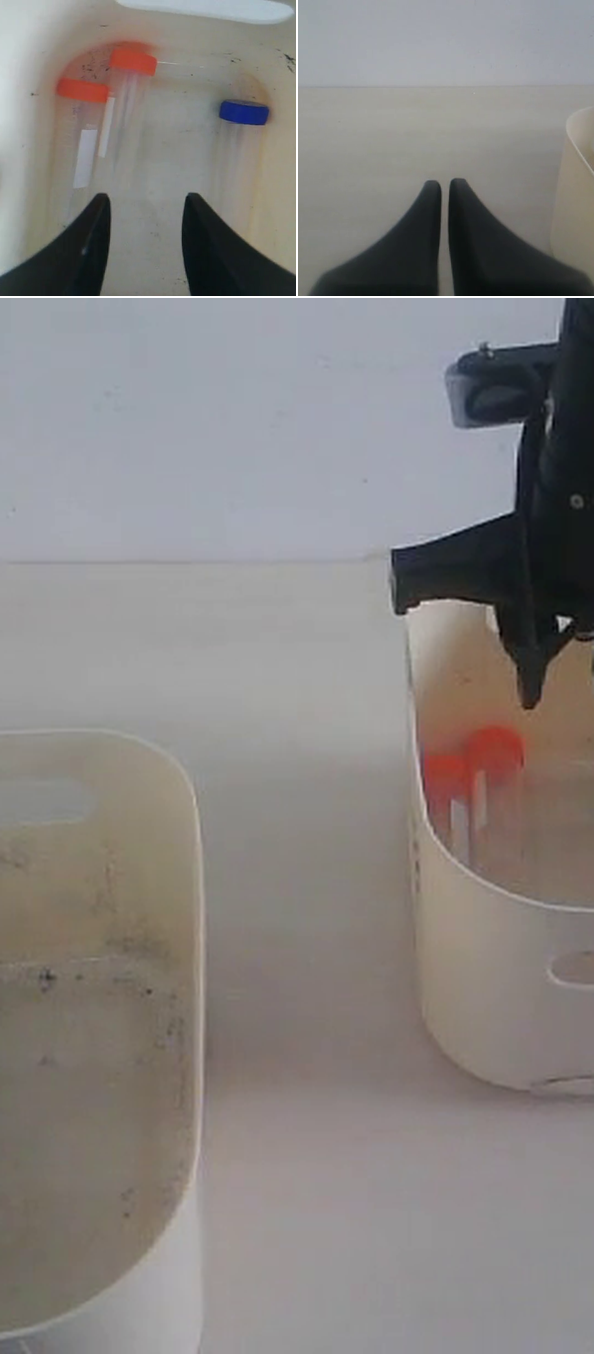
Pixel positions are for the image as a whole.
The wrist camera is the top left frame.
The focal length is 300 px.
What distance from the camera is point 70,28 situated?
0.520 feet

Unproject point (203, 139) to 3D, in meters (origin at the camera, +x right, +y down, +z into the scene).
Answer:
(0.044, -0.007, 0.244)

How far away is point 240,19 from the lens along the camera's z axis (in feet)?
0.477

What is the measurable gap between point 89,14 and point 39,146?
0.095 meters

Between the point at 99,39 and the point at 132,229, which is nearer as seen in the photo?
the point at 99,39

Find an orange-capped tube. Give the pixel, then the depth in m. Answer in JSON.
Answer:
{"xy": [82, 89], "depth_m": 0.213}

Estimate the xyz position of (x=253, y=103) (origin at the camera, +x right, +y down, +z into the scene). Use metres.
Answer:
(0.079, -0.033, 0.227)

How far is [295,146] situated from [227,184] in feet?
0.228

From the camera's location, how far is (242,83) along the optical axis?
23.4 cm

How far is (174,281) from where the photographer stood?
263 millimetres

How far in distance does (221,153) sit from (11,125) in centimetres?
15.9

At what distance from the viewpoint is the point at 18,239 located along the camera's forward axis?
0.189m

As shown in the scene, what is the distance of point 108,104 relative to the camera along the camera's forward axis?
0.236 meters

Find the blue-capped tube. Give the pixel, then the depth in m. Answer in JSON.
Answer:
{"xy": [245, 111], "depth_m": 0.216}

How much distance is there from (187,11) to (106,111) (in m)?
0.115

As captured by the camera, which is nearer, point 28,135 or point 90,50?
point 28,135

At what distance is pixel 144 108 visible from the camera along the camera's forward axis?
23.8 cm

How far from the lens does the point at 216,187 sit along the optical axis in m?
0.251

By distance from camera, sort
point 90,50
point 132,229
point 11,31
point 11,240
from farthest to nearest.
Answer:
1. point 132,229
2. point 90,50
3. point 11,240
4. point 11,31
